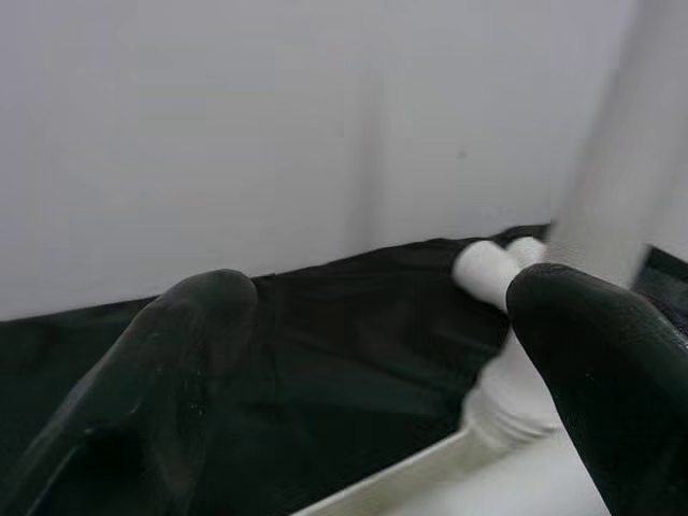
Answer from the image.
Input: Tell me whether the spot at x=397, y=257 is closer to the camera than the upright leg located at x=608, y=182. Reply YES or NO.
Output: NO
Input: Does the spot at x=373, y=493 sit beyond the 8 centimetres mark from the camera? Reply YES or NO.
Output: YES
